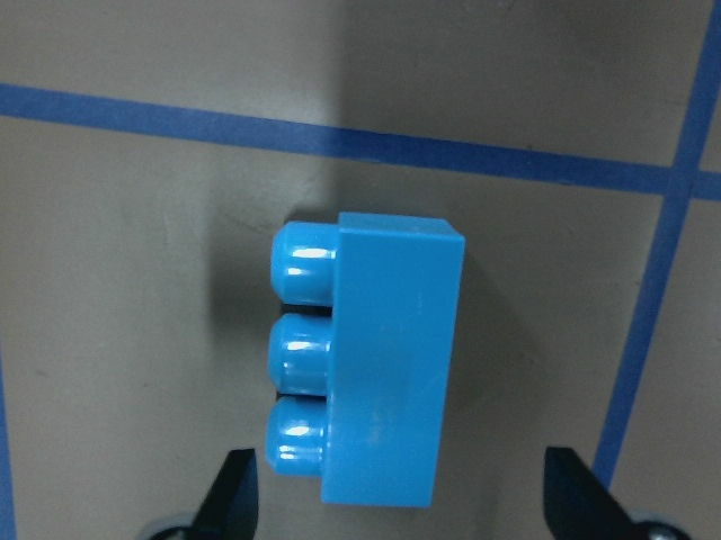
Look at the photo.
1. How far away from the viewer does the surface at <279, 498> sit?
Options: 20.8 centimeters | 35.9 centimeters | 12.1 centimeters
20.8 centimeters
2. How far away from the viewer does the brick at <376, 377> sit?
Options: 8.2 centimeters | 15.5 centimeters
15.5 centimeters
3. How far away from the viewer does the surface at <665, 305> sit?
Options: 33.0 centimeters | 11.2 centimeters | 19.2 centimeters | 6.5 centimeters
19.2 centimeters
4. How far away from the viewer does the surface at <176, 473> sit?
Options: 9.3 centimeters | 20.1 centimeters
20.1 centimeters
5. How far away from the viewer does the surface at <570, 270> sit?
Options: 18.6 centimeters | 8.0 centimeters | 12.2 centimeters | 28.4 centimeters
18.6 centimeters
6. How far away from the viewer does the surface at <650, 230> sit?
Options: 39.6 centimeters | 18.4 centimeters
18.4 centimeters
